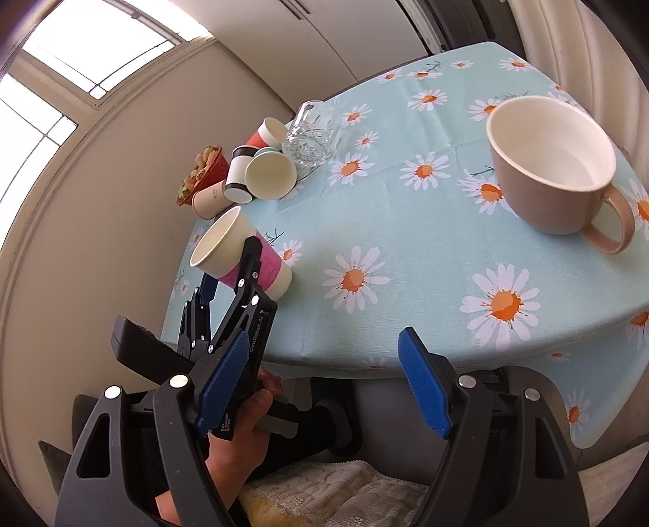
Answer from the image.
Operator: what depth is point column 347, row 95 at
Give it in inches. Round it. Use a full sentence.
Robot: From the viewpoint of this photo, point column 347, row 95 is 16 inches away.
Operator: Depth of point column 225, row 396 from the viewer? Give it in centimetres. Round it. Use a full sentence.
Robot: Along the camera's viewing axis, point column 225, row 396 is 8 centimetres out.
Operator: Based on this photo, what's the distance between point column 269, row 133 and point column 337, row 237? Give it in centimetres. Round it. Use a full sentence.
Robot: The distance of point column 269, row 133 from point column 337, row 237 is about 27 centimetres.
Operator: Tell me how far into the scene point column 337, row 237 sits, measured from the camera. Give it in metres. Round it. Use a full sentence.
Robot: Point column 337, row 237 is at a depth of 0.26 metres.
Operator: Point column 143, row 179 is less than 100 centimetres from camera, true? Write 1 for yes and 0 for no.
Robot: 1
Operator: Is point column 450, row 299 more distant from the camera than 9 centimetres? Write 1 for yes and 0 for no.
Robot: 1
